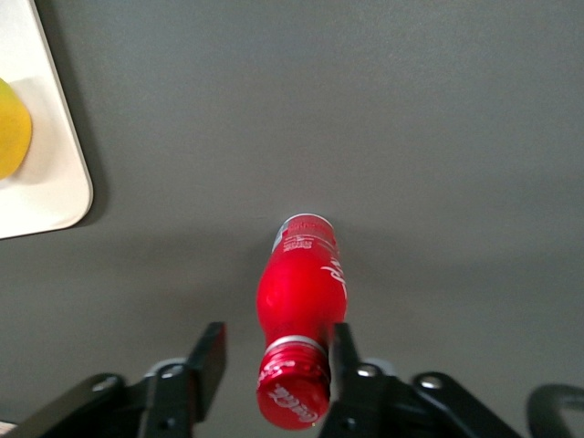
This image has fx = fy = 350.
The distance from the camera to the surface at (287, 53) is 26.6 centimeters.
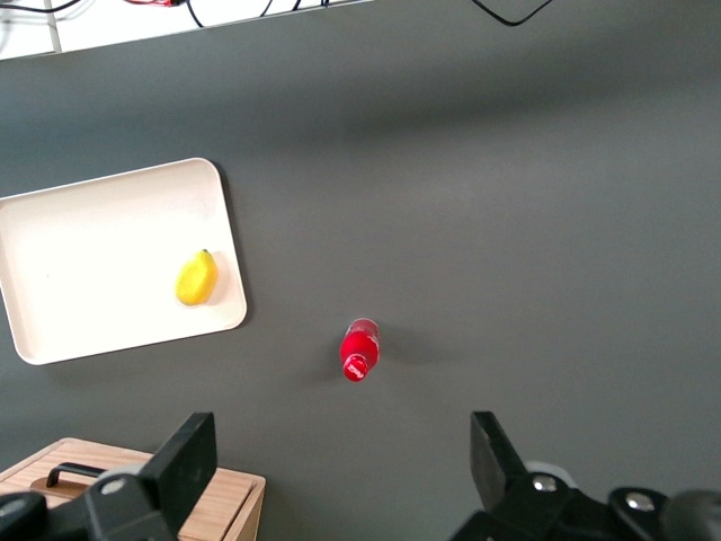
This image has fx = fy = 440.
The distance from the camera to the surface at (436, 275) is 67.0 centimeters.
